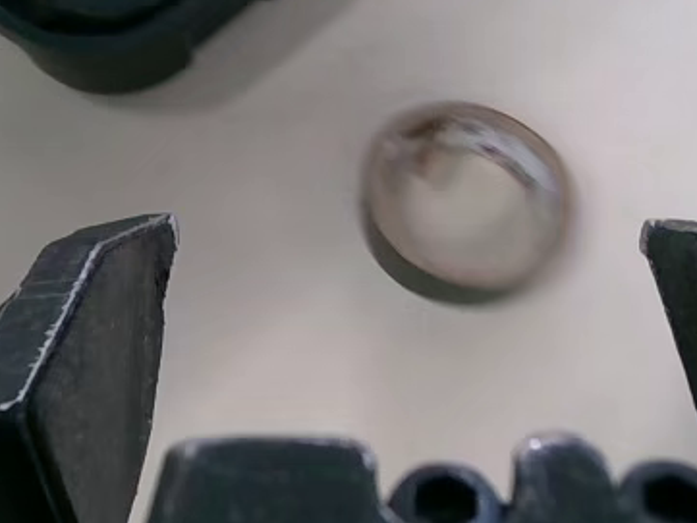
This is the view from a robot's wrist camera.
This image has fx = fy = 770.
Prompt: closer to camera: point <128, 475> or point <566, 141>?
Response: point <128, 475>

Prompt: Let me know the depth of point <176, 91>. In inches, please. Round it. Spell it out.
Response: eight inches

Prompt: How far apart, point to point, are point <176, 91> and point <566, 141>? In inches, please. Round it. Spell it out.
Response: four inches

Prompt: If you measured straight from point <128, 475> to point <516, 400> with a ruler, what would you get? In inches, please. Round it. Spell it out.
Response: five inches

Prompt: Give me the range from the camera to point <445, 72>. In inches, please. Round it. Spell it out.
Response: eight inches

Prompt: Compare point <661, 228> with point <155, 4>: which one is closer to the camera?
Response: point <661, 228>

